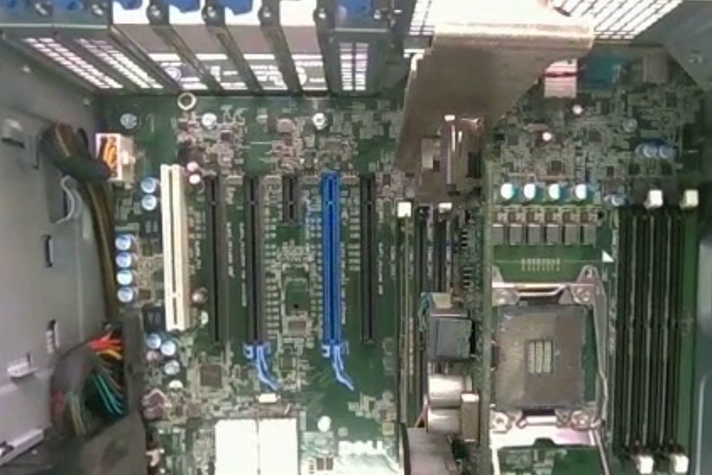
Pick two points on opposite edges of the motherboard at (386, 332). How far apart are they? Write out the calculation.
Real span ~ 30.2 cm
Endpoints: (146, 346), (691, 316)
Span in pixels = sqrt((691 - 146)**2 + (346 - 316)**2) = 546 px
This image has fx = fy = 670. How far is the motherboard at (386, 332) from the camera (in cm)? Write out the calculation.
Distance from the camera = focal length * real span / span in pixels = 670 * 30.2 / 546 = 37.1 cm
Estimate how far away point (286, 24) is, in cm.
24.8
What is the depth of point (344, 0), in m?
0.238
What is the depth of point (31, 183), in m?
0.282
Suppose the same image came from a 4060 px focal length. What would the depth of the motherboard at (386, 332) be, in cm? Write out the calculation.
Distance from the camera = focal length * real span / span in pixels = 4060 * 30.2 / 546 = 224.6 cm
